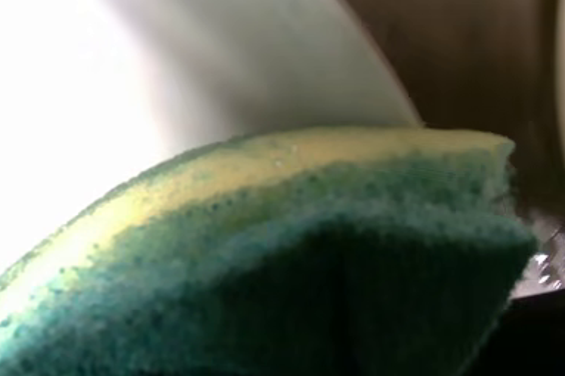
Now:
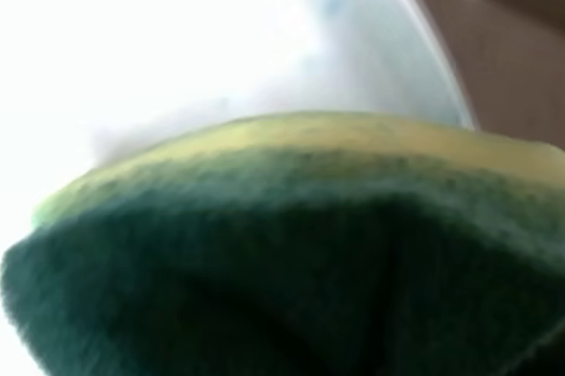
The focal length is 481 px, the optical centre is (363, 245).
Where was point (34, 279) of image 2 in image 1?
moved
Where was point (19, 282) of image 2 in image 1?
moved
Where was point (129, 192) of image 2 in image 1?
moved
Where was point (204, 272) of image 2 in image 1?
moved
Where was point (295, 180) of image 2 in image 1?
moved
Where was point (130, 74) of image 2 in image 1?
out of view
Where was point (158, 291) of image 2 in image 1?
moved
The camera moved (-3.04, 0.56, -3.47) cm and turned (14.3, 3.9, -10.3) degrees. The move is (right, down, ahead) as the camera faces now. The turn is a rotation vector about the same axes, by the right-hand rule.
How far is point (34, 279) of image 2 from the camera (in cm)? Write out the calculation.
In image 1: it moved, so can't triangulate
Depth ~ 7.0 cm
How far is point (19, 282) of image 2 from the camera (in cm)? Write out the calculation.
In image 1: it moved, so can't triangulate
Depth ~ 6.9 cm
